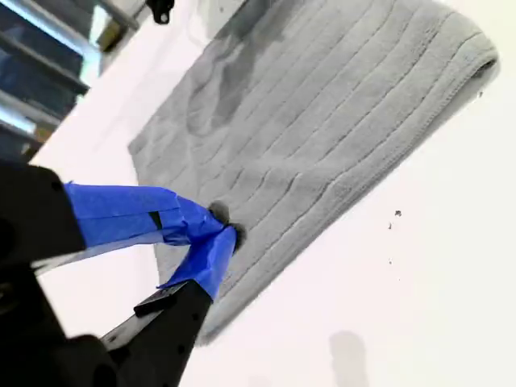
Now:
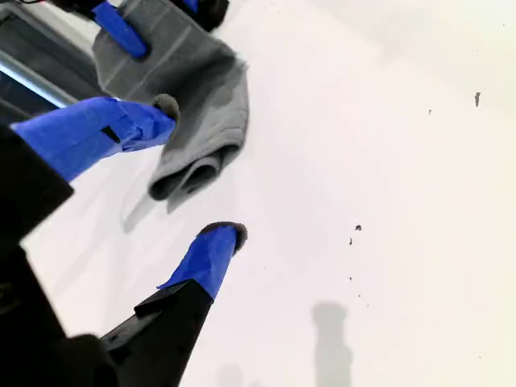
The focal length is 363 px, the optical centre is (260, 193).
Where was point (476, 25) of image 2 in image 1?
out of view
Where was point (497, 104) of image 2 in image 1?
out of view
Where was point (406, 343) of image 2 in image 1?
[433, 307]
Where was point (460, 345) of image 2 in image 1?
[485, 311]
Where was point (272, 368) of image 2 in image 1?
[301, 322]
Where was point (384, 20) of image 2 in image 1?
out of view
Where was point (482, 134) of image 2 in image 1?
out of view
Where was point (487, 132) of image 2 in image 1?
out of view
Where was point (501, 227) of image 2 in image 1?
out of view
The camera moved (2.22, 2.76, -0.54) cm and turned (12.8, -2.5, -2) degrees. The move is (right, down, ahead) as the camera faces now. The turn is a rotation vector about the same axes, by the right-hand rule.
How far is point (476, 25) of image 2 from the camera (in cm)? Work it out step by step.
Same point in image 1: out of view, so can't triangulate
Depth ≈ 18.8 cm
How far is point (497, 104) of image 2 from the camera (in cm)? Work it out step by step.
Same point in image 1: out of view, so can't triangulate
Depth ≈ 16.4 cm
